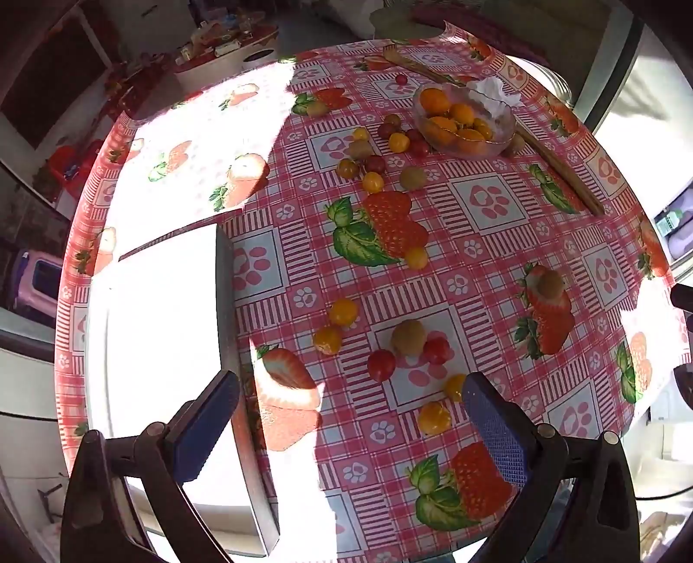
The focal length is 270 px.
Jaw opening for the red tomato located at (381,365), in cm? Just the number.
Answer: 2.1
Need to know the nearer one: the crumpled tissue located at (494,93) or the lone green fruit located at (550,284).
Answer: lone green fruit
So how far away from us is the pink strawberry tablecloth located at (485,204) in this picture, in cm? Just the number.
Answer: 23.4
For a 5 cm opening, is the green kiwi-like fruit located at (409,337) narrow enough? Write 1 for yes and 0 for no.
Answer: 1
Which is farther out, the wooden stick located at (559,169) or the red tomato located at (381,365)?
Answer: wooden stick
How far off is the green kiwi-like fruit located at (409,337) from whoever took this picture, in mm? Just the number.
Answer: 181
